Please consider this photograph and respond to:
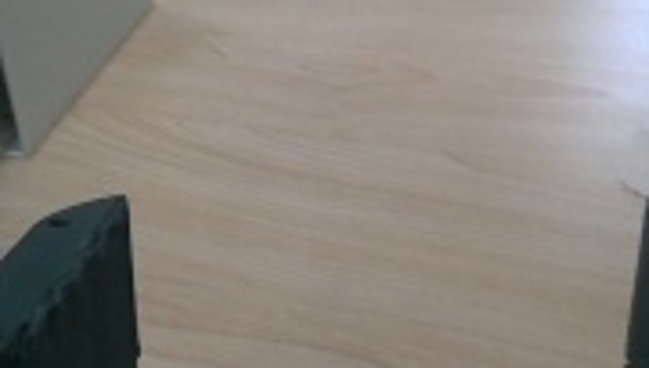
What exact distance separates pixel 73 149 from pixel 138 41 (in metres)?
0.08

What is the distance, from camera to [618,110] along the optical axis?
0.32 m

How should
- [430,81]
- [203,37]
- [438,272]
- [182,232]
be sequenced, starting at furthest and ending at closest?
[203,37] > [430,81] > [182,232] > [438,272]

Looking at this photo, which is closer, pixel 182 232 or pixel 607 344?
pixel 607 344

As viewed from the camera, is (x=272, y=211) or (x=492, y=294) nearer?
(x=492, y=294)

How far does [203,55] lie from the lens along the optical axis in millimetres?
375

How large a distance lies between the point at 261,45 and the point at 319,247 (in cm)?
13.4

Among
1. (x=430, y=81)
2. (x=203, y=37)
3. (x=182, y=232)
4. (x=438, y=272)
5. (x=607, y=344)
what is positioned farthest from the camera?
(x=203, y=37)

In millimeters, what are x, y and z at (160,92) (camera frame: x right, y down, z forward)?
(-75, -42, 357)

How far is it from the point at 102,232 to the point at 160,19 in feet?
1.08

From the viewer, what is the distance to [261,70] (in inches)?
14.28

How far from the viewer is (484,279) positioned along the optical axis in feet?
0.87

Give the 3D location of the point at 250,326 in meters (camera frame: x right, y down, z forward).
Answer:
(-0.024, 0.047, 0.258)

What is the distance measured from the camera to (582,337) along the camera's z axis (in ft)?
0.80

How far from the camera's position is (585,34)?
362mm

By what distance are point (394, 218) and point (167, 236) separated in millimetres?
84

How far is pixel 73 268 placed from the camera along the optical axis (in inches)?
3.16

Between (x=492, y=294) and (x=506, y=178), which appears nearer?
(x=492, y=294)

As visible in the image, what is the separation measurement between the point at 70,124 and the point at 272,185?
0.338ft

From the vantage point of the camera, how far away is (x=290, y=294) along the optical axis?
0.27 meters

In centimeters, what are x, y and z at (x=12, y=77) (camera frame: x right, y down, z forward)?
(-12.5, -4.2, 31.2)

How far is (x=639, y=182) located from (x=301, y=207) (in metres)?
0.13

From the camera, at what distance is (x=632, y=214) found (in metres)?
0.28
